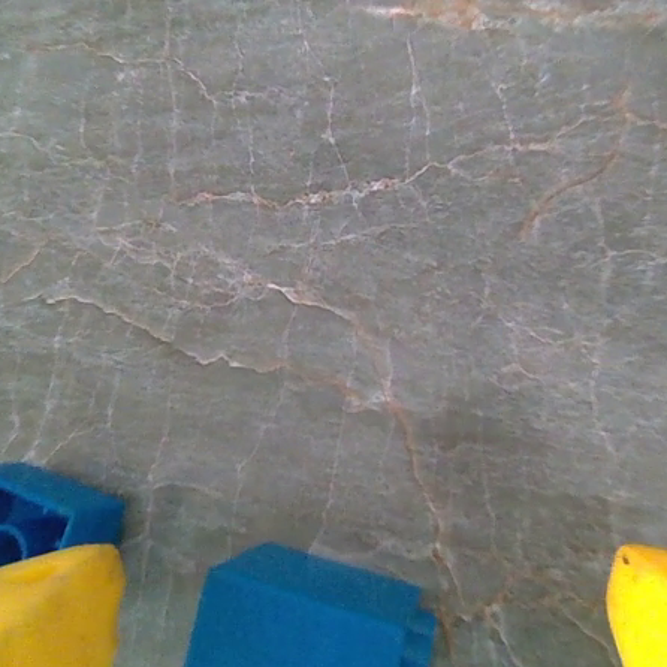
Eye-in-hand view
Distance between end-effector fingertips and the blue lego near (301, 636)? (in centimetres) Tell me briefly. That's about 2.1cm.
